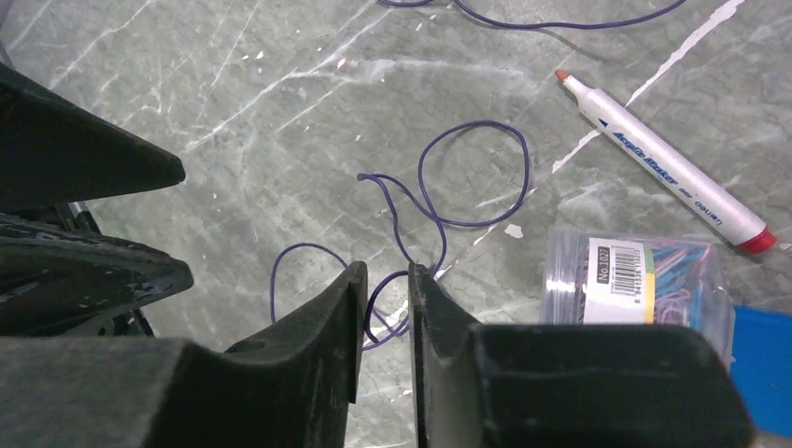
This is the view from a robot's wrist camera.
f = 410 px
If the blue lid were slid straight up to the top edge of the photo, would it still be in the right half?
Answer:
yes
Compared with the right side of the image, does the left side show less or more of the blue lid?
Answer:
less
